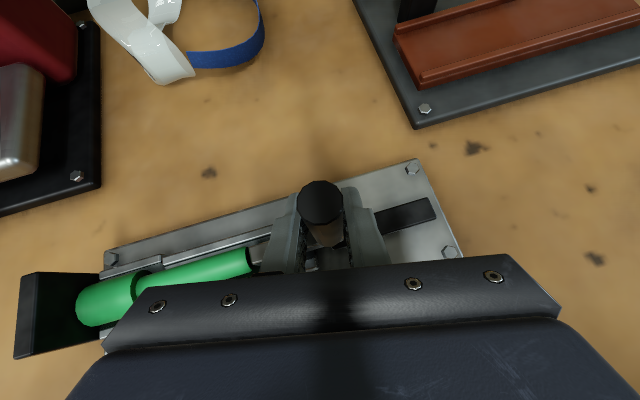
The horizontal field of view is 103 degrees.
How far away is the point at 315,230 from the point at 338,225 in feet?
0.04

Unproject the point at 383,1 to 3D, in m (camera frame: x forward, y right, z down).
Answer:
(0.293, 0.073, -0.228)

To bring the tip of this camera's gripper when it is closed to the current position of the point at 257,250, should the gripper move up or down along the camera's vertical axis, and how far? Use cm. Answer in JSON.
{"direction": "down", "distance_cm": 3.5}

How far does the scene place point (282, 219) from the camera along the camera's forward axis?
13.1 centimetres

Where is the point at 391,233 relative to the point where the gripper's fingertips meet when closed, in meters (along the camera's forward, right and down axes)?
(0.048, 0.057, 0.026)

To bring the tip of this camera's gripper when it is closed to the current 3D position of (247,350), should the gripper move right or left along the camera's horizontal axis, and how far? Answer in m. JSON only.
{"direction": "left", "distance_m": 0.019}

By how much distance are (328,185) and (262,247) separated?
0.303 ft

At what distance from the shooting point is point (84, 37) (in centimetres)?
31.7

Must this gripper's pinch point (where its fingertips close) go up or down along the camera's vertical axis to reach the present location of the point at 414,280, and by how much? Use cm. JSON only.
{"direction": "down", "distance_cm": 2.0}

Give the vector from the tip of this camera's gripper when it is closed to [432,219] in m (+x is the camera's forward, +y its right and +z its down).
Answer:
(0.044, 0.089, 0.014)

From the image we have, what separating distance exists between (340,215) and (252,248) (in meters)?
0.10

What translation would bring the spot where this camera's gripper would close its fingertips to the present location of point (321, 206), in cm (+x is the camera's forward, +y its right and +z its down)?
(-5.0, -0.2, 0.1)

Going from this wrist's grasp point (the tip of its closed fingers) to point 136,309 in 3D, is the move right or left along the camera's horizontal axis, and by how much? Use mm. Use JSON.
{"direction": "left", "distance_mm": 55}

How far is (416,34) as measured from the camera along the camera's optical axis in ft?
0.85

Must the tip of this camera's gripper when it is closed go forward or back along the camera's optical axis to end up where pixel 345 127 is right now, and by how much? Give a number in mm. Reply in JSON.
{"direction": "forward", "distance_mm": 99}

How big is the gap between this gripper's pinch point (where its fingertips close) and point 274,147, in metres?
0.12

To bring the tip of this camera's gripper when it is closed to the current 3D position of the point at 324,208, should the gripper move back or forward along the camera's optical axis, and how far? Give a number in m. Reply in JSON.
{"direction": "back", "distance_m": 0.050}

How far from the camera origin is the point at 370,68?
28.3 cm

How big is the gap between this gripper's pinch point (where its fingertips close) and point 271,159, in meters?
0.12

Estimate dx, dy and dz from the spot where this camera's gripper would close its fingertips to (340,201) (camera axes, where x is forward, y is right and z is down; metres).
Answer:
(-0.050, 0.006, -0.001)
